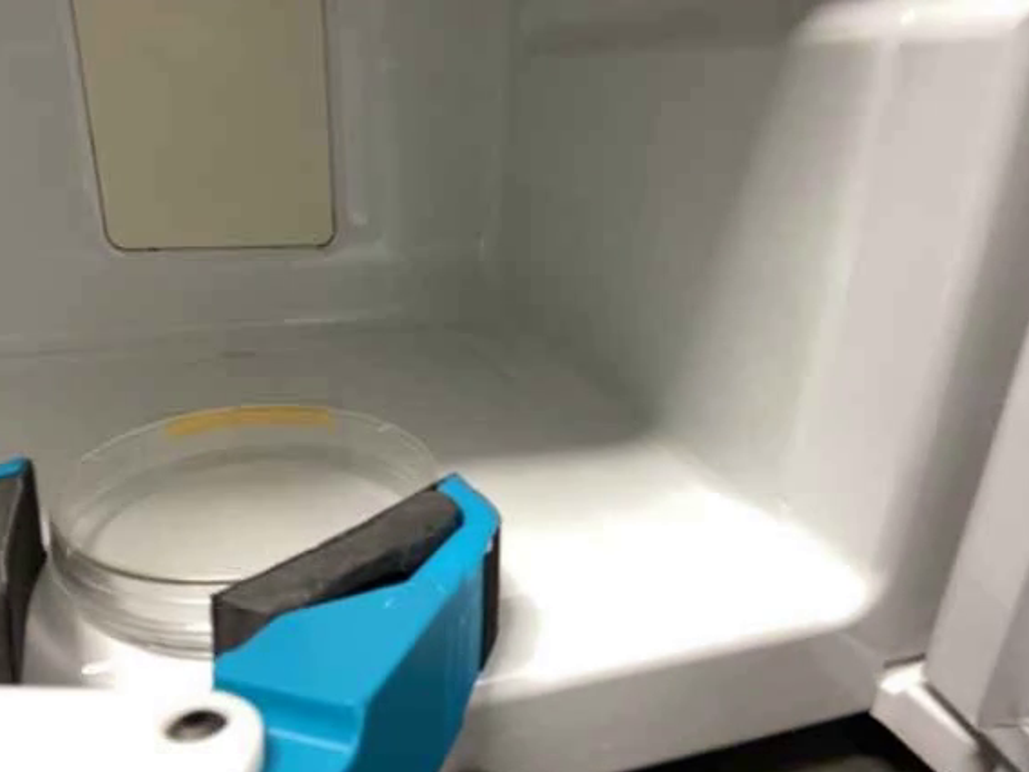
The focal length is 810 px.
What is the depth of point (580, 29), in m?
0.336
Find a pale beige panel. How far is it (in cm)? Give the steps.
Position in the image: (212, 118)
Edges: (87, 128), (328, 117)
Size in the image = sqrt((328 - 87)^2 + (128 - 117)^2) = 241 px
Real size ≈ 10.7 cm
Depth = focal length * real size / size in the image = 810 * 10.7 / 241 = 36.0 cm
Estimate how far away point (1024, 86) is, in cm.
15.4
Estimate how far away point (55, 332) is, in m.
0.397
